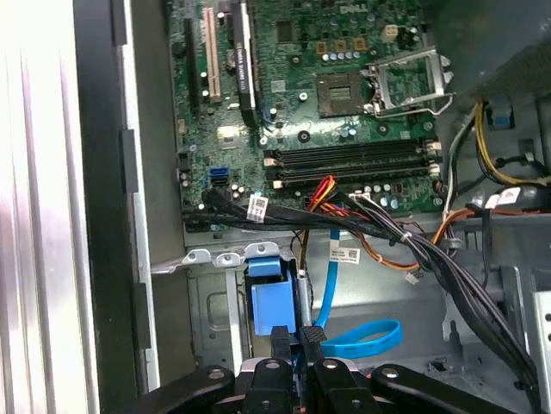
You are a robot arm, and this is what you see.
Input: Roughly how far is the surface at (x=407, y=57) from the motherboard at pixel (x=344, y=103) in the actual scene in millimeters?
Output: 70
Input: What's farther from the viewpoint: the surface at (x=504, y=215) or the motherboard at pixel (x=344, y=103)?
Output: motherboard at pixel (x=344, y=103)
Input: Could you estimate how far the surface at (x=60, y=103) is from the camera in millimeters?
Output: 344
Input: So how far away from us is the surface at (x=387, y=187) in this picture in millimeters?
Output: 309
Input: Quick one: depth of the surface at (x=494, y=97) in millimeters?
Output: 299
Input: depth from camera for the surface at (x=97, y=181)
Measure in millimeters.
Output: 163
Input: Tell me how far it is between the surface at (x=504, y=215) and the surface at (x=510, y=222). Measure in millimeters.
Output: 11
Input: What's the camera-distance offset of the surface at (x=407, y=57) beyond the surface at (x=510, y=222) in millimeters?
Output: 86
